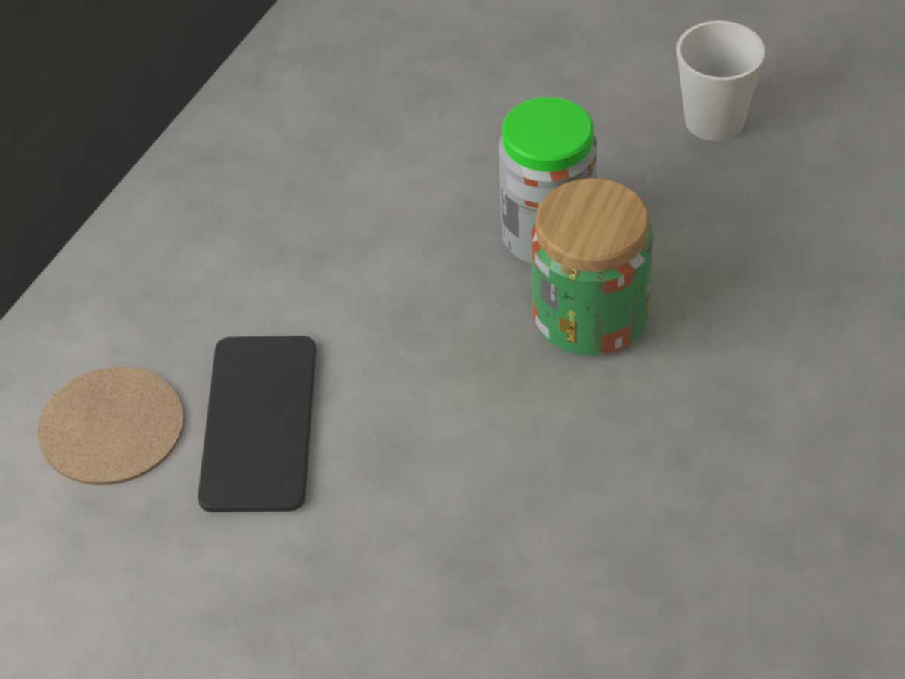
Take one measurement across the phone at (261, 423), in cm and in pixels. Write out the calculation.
Physical span ≈ 7.4 cm
Endpoints: (207, 420), (310, 427)
Span in the image = √((310 - 207)² + (427 - 420)²) = 103 px
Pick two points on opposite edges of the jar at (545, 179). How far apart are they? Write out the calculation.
Physical span ≈ 7.0 cm
Endpoints: (500, 181), (596, 178)
Span in the image = √((596 - 500)² + (181 - 178)²) = 96 px
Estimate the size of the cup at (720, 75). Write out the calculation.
Physical span ≈ 9.4 cm
Endpoints: (720, 21), (720, 140)
Span in the image = 140 - 21 = 119 px
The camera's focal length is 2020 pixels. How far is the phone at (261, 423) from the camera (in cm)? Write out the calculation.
Distance from the camera = focal length · physical span / span in the image = 2020 · 7.4 / 103 = 145.1 cm
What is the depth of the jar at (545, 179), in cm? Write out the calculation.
Distance from the camera = focal length · physical span / span in the image = 2020 · 7.0 / 96 = 147.3 cm
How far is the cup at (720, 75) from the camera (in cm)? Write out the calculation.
Distance from the camera = focal length · physical span / span in the image = 2020 · 9.4 / 119 = 159.6 cm
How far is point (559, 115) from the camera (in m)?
1.468
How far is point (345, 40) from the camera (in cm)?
170.4
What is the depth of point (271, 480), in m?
1.401
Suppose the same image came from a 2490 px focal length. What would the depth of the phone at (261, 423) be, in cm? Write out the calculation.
Distance from the camera = focal length · physical span / span in the image = 2490 · 7.4 / 103 = 178.9 cm
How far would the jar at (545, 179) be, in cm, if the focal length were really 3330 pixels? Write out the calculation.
Distance from the camera = focal length · physical span / span in the image = 3330 · 7.0 / 96 = 242.8 cm
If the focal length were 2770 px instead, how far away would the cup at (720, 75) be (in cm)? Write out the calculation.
Distance from the camera = focal length · physical span / span in the image = 2770 · 9.4 / 119 = 218.8 cm
